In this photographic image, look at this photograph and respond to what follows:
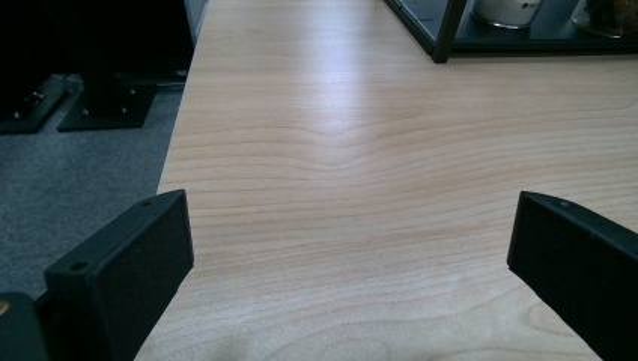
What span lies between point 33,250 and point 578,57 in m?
1.154

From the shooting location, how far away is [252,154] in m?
0.181

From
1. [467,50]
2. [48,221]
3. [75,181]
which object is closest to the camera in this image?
[467,50]

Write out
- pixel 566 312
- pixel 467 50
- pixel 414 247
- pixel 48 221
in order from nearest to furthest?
pixel 566 312 → pixel 414 247 → pixel 467 50 → pixel 48 221

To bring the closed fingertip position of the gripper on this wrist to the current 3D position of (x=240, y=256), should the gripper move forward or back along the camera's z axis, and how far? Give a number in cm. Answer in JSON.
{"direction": "forward", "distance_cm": 2.3}

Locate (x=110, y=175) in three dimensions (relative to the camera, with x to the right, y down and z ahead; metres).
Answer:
(-0.660, -0.017, 1.028)

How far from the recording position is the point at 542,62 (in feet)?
0.898

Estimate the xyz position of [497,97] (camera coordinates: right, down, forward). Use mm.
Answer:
(127, -60, 232)

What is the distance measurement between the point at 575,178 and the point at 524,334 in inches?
4.12

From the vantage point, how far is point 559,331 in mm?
119

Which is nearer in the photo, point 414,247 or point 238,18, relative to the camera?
point 414,247

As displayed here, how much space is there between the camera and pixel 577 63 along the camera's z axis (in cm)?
27.4

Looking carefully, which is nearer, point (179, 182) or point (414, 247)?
point (414, 247)

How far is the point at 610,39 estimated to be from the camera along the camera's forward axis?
28.4cm

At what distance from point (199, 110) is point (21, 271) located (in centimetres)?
92.8

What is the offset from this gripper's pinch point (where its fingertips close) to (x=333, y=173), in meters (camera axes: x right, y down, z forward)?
(-0.002, -0.011, 0.059)

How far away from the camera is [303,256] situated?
0.137 meters

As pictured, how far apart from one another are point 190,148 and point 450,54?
225mm

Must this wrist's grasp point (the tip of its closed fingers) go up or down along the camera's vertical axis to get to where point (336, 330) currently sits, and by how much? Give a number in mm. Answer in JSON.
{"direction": "down", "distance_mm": 46}

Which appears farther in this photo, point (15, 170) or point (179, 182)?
point (15, 170)

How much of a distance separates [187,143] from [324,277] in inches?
4.41

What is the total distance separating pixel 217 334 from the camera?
0.115 metres

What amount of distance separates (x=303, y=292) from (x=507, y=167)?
0.133 meters

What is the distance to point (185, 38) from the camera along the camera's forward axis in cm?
139.0

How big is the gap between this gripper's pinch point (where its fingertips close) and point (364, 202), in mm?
48

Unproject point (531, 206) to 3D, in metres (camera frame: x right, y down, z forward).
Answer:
(0.055, 0.007, 0.083)

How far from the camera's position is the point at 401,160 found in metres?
0.181
